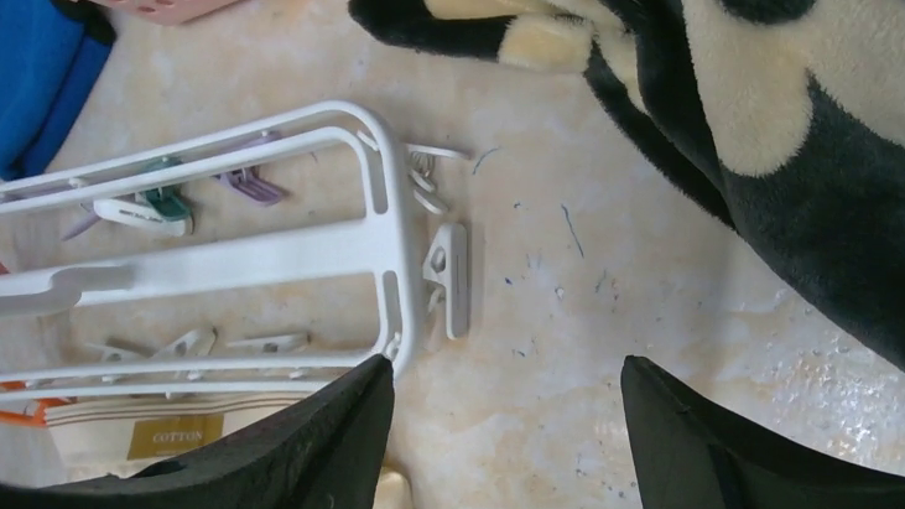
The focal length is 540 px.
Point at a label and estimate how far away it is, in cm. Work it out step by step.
Position in the image: (165, 436)
Edge pixels: (131, 440), (222, 431)
Span in the image = sqrt((222 - 131)^2 + (440 - 431)^2) = 91 px
Physical span: about 5.3 cm
Distance = focal length * physical span / span in the image = 540 * 5.3 / 91 = 31.5 cm
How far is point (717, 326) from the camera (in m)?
0.218
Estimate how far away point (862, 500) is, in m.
0.047
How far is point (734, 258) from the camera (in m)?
0.214
